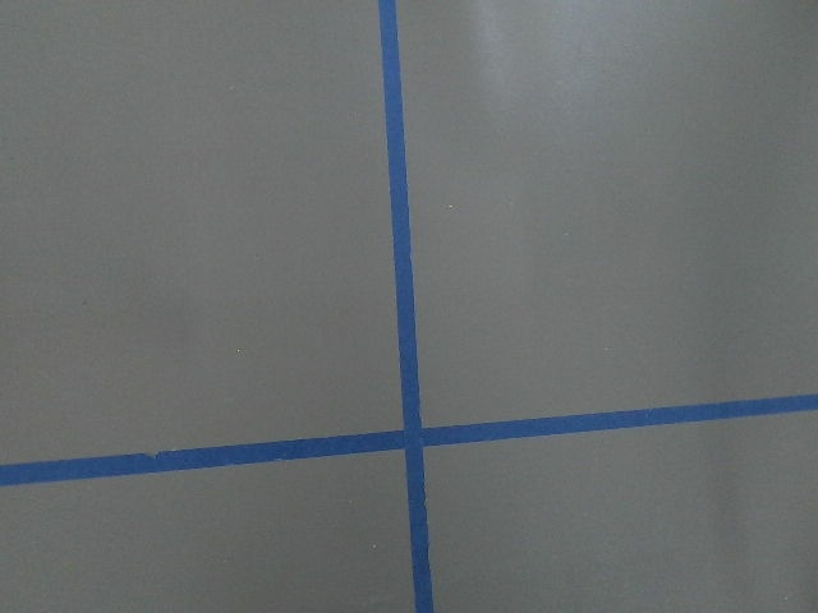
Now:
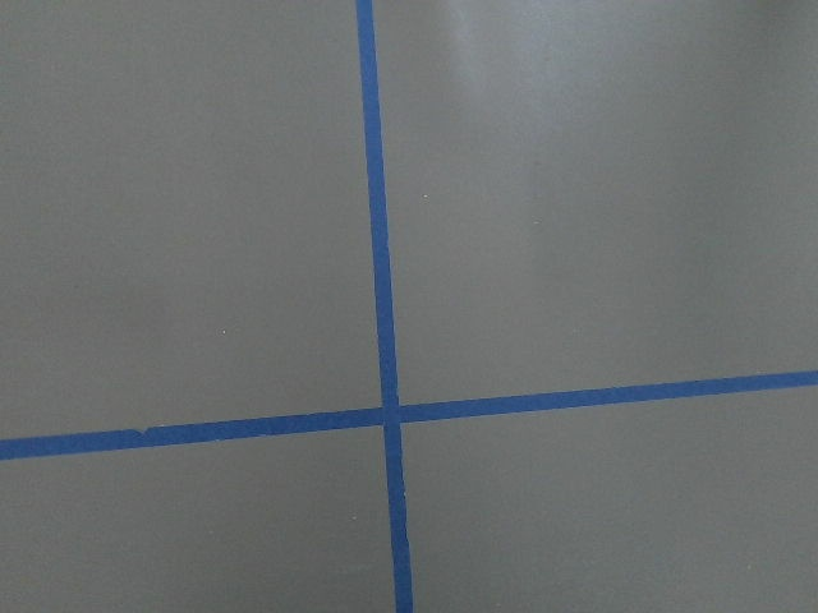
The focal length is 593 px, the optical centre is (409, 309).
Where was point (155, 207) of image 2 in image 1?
[166, 219]
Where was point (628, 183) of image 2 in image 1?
[664, 191]
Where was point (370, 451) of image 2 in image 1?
[390, 476]
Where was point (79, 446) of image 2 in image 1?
[87, 471]
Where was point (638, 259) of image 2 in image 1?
[674, 273]
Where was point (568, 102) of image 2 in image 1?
[601, 106]
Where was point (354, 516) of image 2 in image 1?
[374, 545]
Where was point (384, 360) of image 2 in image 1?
[406, 380]
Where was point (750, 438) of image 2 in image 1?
[789, 462]
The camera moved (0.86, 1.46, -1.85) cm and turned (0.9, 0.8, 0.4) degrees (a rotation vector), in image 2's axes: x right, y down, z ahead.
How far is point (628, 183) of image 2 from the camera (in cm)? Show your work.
Same point in image 1: (664, 191)
Lens distortion: small
Corrected for the turn = (664, 191) rotated by (-0.9, -0.8, -0.4) degrees = (653, 200)
Disparity in x = 653 - 628 = 25 px
Pixels from centre = 653 - 409 = 244 px
Depth = (focal length * move right - pixels from centre * move ahead) / disparity = (593 * 0.86 - 244 * (-1.85)) / 25 = (509.98 - (-451.4)) / 25 = 961.38 / 25 = 38.5 cm
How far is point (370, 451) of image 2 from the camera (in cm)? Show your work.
Same point in image 1: (390, 476)
Lens distortion: small
Corrected for the turn = (390, 476) rotated by (-0.9, -0.8, -0.4) degrees = (383, 486)
Disparity in y = 486 - 451 = 35 px
Pixels from centre = 486 - 309 = 177 px
Depth = (focal length * move down - pixels from centre * move ahead) / disparity = (593 * 1.46 - 177 * (-1.85)) / 35 = (865.78 - (-327.45)) / 35 = 1193.23 / 35 = 34.1 cm
